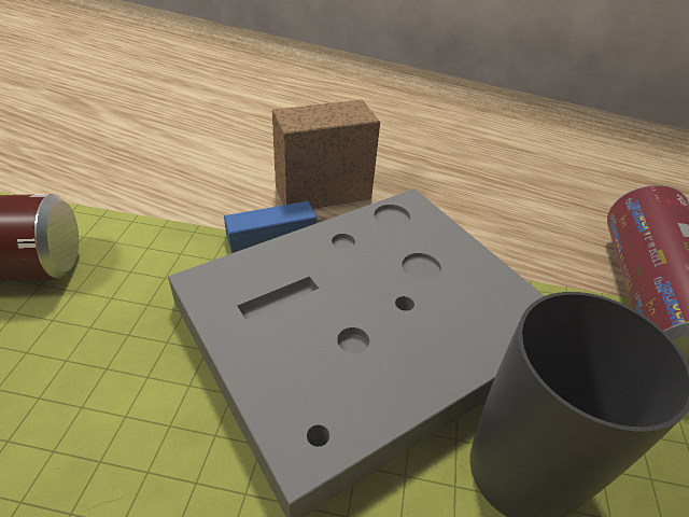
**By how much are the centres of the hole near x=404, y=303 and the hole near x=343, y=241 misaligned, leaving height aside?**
6 centimeters

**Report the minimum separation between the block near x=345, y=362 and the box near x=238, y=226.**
1 centimeter

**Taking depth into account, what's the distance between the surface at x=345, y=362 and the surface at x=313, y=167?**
16 centimeters

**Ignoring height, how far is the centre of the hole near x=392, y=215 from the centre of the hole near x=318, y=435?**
17 centimeters

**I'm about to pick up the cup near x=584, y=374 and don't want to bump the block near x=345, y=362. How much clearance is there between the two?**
1 centimeter

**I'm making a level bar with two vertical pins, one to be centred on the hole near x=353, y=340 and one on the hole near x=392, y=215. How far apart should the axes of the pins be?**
11 centimeters

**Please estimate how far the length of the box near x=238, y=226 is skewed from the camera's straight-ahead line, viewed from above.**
67°

